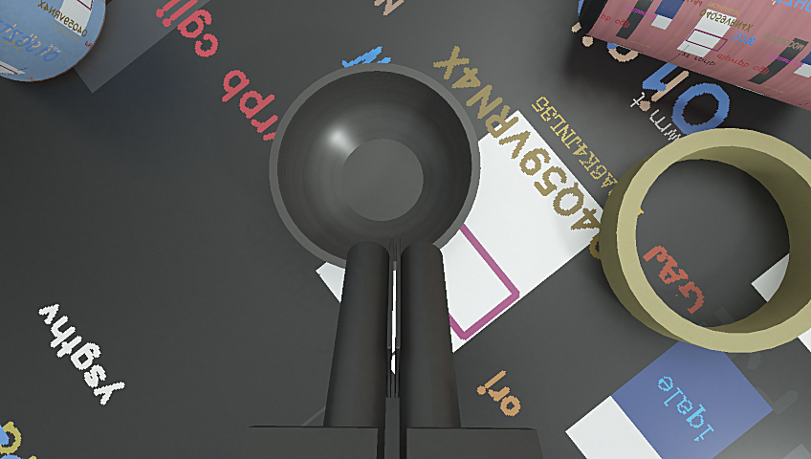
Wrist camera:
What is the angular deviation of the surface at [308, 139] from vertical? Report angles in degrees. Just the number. 34
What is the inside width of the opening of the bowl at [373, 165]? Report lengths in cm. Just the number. 8.0
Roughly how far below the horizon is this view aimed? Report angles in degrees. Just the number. 84
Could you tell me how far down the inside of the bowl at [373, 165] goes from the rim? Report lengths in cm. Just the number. 3.1
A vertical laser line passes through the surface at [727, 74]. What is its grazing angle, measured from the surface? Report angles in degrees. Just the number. 8
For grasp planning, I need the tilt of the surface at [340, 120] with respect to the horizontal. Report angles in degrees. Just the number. 43
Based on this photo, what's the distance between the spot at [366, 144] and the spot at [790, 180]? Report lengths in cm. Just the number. 18.2
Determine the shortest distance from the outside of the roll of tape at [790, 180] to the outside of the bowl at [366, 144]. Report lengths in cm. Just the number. 5.9
